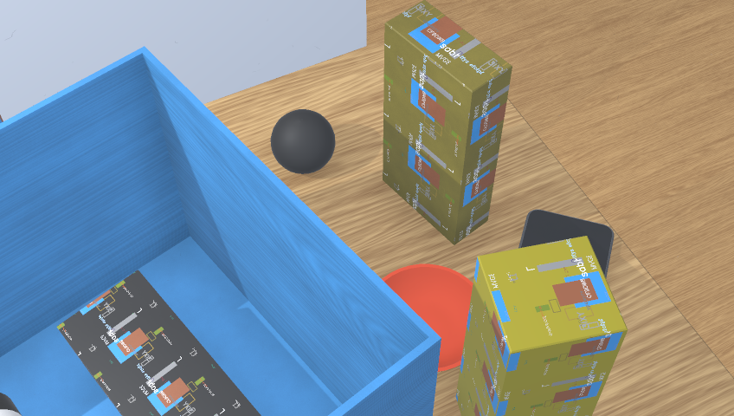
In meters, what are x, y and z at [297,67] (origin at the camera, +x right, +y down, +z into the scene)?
(-0.090, -0.183, 1.258)

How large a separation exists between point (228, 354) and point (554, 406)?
0.886 ft

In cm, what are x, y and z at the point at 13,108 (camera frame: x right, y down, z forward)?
(-39.9, -11.2, 109.3)

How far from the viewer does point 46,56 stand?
1.06 m

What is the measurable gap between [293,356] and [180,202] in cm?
15.8

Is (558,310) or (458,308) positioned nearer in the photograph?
(558,310)

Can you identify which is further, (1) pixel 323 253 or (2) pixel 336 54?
(2) pixel 336 54

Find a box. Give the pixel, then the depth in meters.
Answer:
[441,119], 0.734 meters

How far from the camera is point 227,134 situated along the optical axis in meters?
0.62

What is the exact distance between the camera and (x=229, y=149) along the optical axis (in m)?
0.63

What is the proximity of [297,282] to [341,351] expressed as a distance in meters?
0.06

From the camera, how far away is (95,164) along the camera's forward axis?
0.70 meters

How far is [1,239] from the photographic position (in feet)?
2.25

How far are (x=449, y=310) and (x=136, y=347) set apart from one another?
254 mm

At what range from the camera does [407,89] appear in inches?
29.60

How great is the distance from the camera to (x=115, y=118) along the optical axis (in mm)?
686

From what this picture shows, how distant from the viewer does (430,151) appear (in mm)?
775

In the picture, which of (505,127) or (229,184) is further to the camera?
(505,127)
